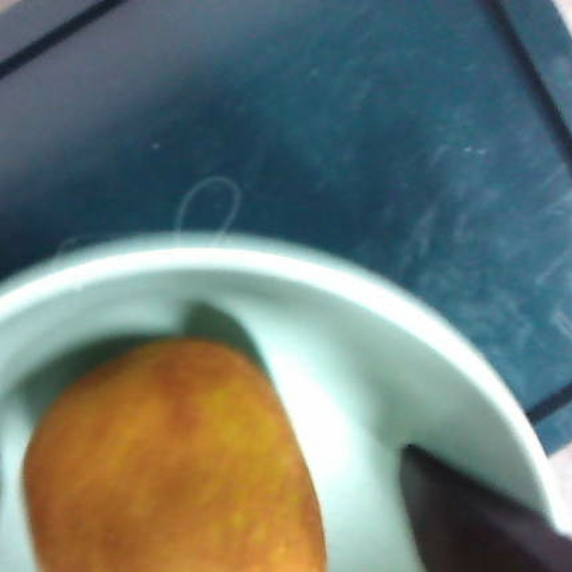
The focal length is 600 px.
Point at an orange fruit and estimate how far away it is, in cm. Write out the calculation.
Location: (172, 494)
Edge pixels: (24, 488), (311, 488)
Apparent size = 311 − 24 = 287 px
Real size ≈ 5.4 cm
Distance from the camera = focal length × real size / apparent size = 600 × 5.4 / 287 = 11.3 cm
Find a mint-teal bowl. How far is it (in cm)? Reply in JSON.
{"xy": [205, 260], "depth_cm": 12.3}
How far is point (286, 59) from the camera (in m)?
0.149
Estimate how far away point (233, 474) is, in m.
0.106
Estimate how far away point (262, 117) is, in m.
0.150
